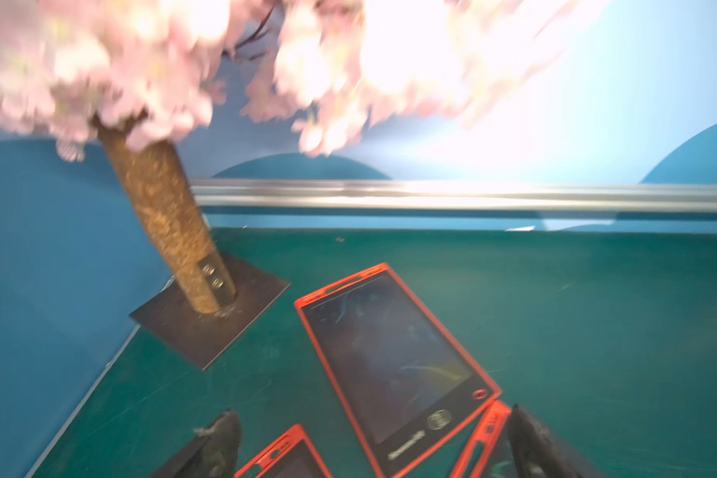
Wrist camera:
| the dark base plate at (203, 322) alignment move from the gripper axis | left 8 inches and down 5 inches |
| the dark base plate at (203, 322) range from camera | 13 inches |
